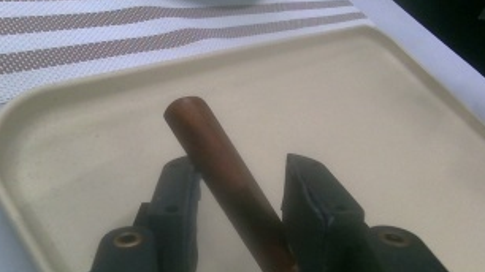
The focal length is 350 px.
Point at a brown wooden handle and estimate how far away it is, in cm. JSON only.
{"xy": [221, 163], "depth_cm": 8.9}
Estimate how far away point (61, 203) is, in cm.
11.7
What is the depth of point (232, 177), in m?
0.090
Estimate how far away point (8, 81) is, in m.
0.140
